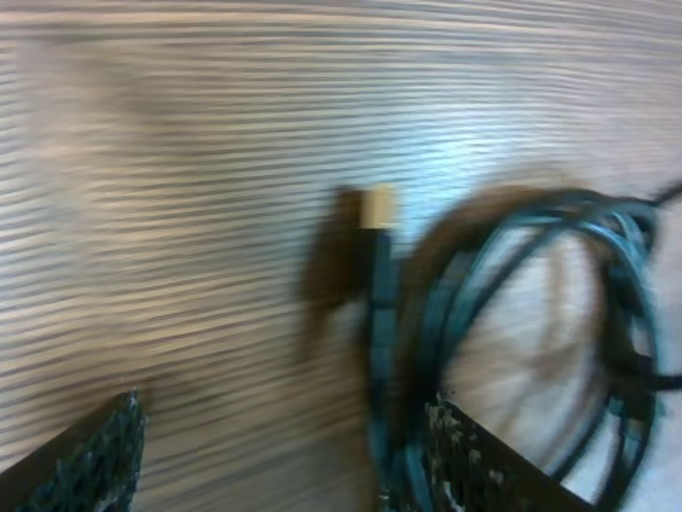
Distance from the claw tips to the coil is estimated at 14.0 centimeters.
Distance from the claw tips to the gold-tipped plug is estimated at 5.8 centimeters.
